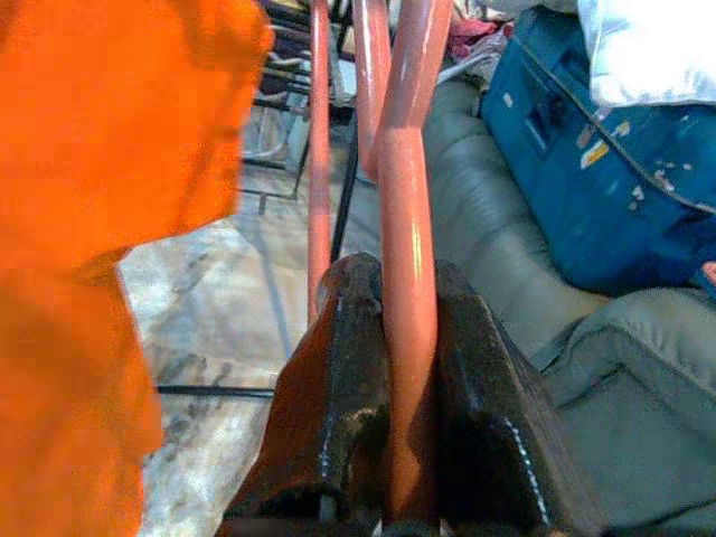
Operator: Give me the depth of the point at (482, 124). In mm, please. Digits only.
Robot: 978
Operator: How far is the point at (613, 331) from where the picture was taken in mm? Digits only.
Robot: 513
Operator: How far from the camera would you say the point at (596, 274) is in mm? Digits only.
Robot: 605
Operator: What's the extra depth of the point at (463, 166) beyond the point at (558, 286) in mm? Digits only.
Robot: 273
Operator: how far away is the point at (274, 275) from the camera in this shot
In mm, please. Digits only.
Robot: 1074
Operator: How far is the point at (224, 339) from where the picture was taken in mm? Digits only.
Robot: 922
